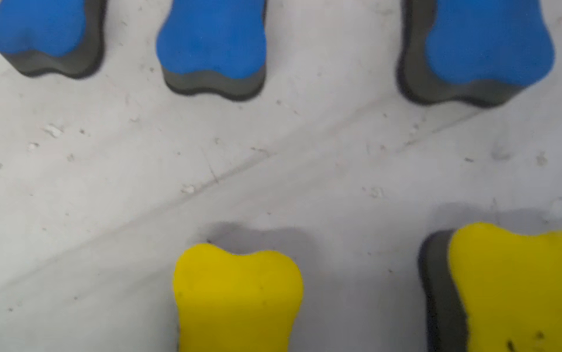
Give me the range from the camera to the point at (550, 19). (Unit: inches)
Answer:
Looks like 6.6 inches.
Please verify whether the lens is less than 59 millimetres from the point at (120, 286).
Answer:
No.
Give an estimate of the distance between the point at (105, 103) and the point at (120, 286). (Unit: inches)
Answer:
~2.5 inches
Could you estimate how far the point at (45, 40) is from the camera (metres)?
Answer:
The point at (45, 40) sits about 0.124 metres away.
